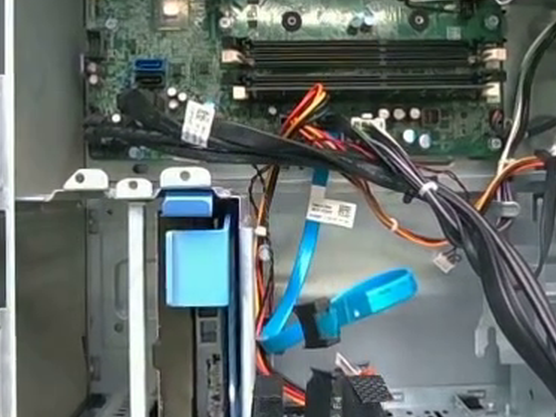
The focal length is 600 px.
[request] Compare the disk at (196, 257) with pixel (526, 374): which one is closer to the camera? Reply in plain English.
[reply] the disk at (196, 257)
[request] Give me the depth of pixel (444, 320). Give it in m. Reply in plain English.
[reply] It's about 0.366 m away.
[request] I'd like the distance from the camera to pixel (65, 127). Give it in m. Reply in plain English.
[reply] That's 0.297 m.
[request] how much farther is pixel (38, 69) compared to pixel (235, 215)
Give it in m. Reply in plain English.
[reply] The gap is 0.034 m.
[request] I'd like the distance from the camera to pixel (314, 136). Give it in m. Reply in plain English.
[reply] That's 0.298 m.
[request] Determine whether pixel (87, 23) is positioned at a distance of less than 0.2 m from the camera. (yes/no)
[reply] No
